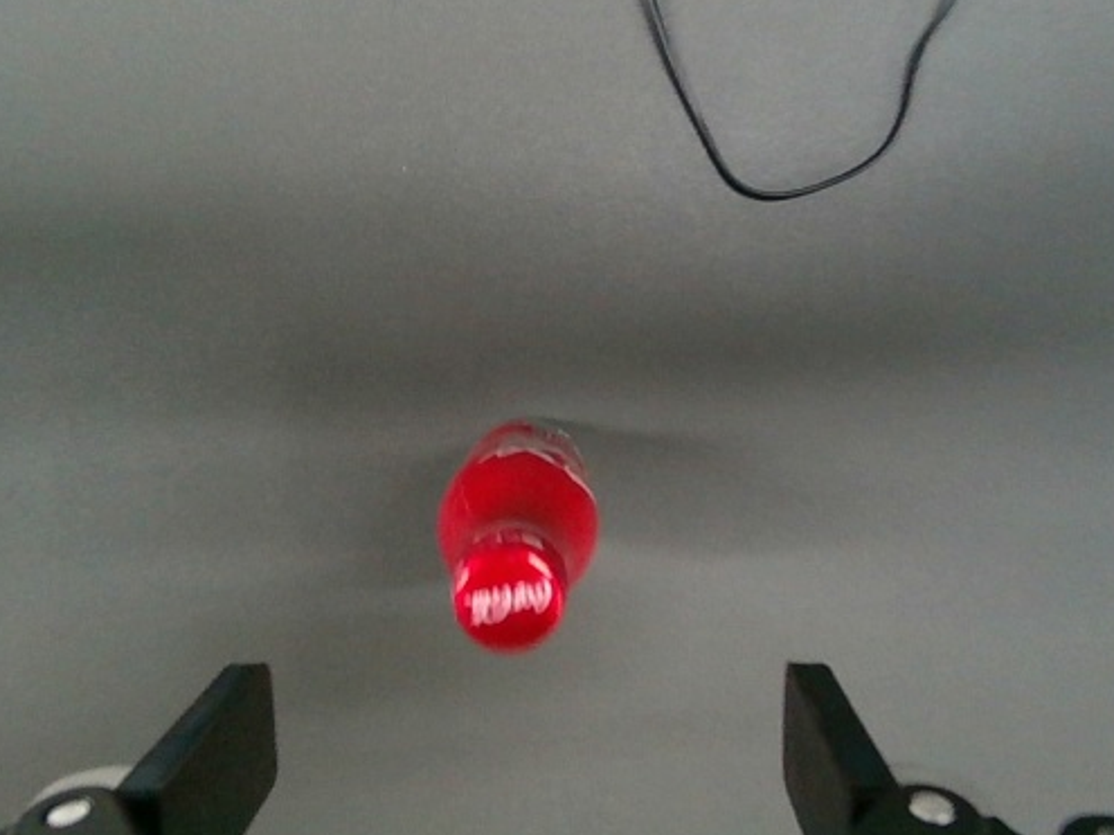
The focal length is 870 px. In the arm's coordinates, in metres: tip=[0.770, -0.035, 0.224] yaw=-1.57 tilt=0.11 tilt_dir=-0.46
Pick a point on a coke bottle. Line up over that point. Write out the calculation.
Coke bottle: pixel (514, 527)
Where the gripper would land: (522, 596)
Offset right in the image ≈ -0.003 m
Offset up in the image ≈ 0.013 m
Image right, in the arm's axes = (cos(yaw), sin(yaw)) = (cos(-1.57), sin(-1.57)) = (0.001, -1.000)
Image up, in the arm's axes = (-sin(yaw), cos(yaw)) = (1.000, 0.001)
Move = offset right × image right + offset up × image up = -0.003 × (0.001, -1.000) + 0.013 × (1.000, 0.001) = (0.013, 0.003) m
New position = tip + move = (0.770, -0.035) + (0.013, 0.003) = (0.783, -0.032) m
Length of the move = √(0.013² + 0.003²) = 0.013 m
Lined up before moving (within 0.02 m)? 0.013 < 0.02, so yes
